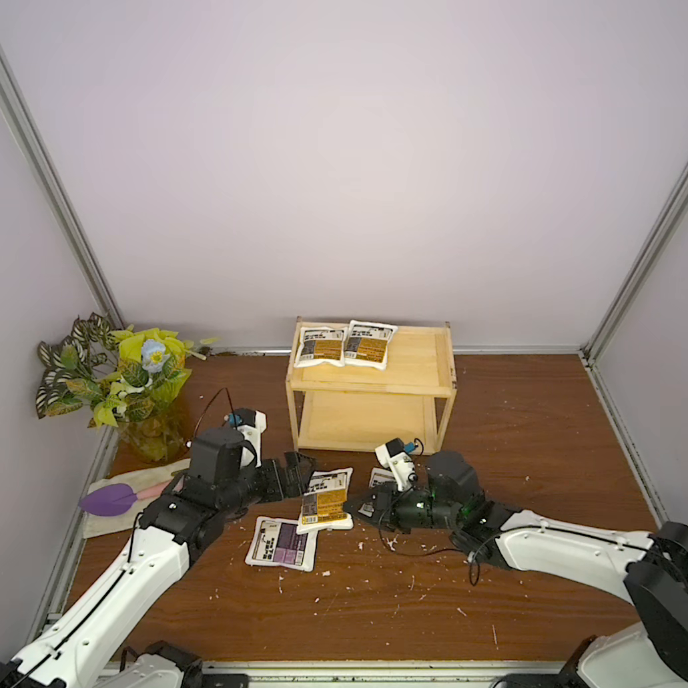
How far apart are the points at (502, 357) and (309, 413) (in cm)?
51.6
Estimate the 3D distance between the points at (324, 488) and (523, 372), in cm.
65.2
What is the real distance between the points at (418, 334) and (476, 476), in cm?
39.0
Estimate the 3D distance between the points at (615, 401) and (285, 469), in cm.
91.1
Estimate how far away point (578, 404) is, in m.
1.14
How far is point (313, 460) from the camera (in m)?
0.78
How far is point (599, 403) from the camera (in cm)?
114.7
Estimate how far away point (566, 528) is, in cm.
56.2
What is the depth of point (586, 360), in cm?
126.2
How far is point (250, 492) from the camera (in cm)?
68.8
